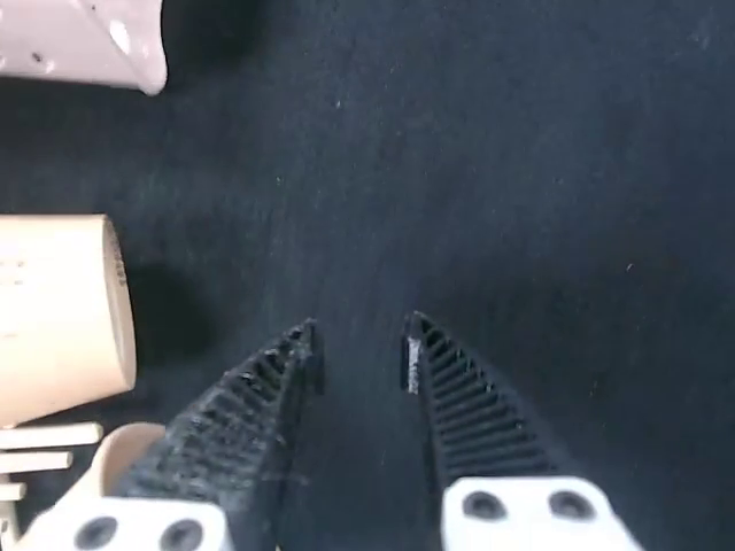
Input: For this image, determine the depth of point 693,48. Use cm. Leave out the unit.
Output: 20
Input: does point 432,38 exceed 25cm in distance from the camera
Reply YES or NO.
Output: NO
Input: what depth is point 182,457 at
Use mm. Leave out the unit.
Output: 90
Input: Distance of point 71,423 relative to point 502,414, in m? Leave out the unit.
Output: 0.15
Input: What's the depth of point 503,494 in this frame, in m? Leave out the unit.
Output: 0.08
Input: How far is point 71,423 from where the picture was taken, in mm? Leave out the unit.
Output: 179
